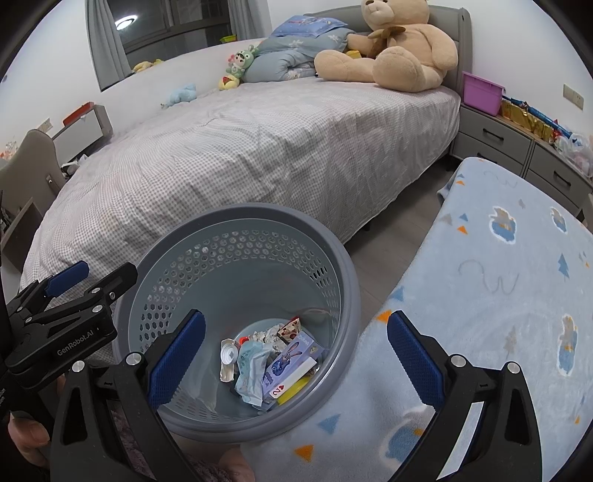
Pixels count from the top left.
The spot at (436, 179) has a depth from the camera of 42.1 inches.
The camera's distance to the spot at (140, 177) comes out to 12.7 inches.
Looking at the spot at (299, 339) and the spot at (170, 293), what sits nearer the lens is the spot at (170, 293).
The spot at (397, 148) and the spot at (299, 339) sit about 24.1 inches from each other.
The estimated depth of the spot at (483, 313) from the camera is 6.5 inches.
